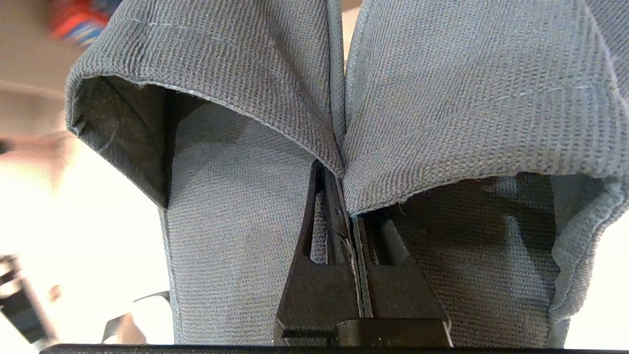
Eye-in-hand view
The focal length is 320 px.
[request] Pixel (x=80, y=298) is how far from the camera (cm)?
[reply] 121.2
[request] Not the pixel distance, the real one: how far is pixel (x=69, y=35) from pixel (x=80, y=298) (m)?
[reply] 1.038
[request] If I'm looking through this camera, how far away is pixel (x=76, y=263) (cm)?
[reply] 123.8
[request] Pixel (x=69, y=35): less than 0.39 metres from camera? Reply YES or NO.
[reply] NO.
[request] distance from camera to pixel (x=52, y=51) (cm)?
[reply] 61.6
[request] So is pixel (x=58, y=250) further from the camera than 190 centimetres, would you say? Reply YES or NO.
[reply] NO.
